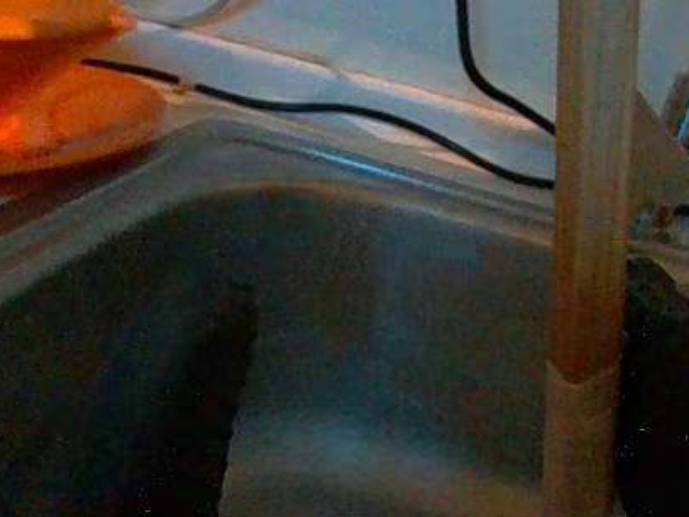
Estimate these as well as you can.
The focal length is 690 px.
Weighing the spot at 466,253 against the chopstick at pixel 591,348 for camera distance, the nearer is the chopstick at pixel 591,348.
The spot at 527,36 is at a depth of 0.418 m.
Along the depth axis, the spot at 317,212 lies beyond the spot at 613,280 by 0.289 m.
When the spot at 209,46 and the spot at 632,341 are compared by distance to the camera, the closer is the spot at 632,341.
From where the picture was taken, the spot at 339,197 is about 0.369 m away.
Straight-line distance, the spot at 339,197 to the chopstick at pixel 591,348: 0.294 m.
